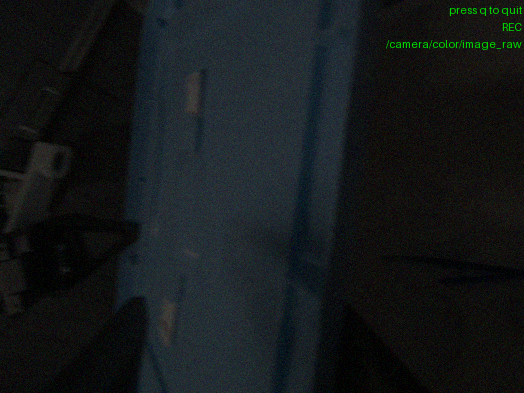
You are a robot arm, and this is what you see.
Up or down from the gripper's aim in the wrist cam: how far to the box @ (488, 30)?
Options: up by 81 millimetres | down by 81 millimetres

up by 81 millimetres

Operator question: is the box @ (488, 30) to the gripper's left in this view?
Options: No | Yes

No

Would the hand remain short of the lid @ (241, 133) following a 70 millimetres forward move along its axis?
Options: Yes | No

No

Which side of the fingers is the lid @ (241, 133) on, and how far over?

right by 4 millimetres

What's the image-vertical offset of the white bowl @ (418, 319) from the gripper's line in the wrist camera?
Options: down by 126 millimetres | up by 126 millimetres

down by 126 millimetres

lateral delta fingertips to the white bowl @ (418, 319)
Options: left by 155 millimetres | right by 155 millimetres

right by 155 millimetres

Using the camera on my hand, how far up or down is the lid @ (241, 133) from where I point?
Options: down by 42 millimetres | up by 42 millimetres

up by 42 millimetres

